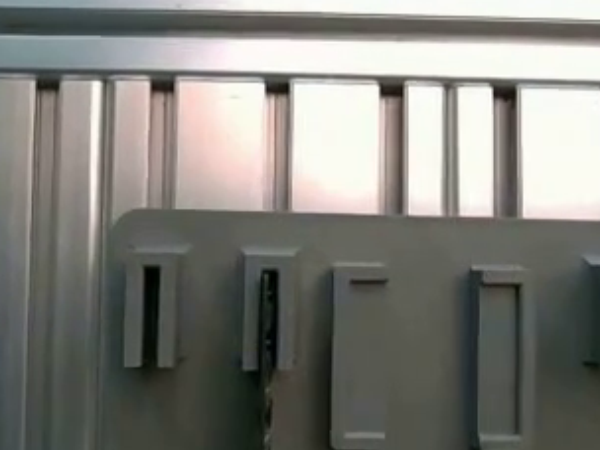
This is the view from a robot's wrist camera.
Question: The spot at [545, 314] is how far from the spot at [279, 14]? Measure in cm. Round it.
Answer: Approx. 14 cm.

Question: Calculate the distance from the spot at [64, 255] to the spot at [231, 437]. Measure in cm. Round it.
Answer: Approx. 8 cm.

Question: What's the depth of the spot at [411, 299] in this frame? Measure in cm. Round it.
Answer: Approx. 26 cm.

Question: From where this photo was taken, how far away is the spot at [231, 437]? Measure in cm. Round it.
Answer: Approx. 26 cm.

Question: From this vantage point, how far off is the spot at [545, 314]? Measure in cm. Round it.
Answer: Approx. 27 cm.

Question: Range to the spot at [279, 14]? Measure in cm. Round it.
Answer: Approx. 27 cm.

